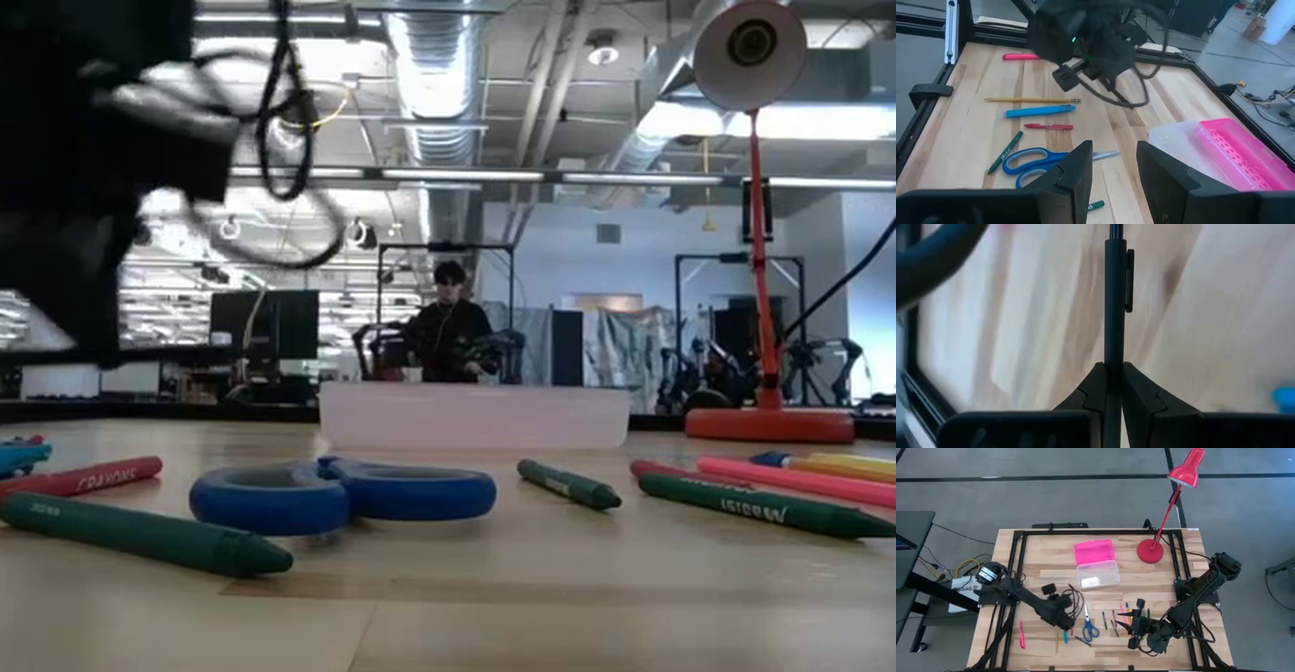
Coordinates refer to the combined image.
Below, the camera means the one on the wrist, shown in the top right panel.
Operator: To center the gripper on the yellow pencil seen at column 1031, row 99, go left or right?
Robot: left
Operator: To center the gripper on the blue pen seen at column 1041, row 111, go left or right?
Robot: left
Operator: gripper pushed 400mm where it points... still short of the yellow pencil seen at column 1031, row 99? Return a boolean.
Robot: false
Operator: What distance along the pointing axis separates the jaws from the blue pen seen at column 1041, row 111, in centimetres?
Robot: 27.0
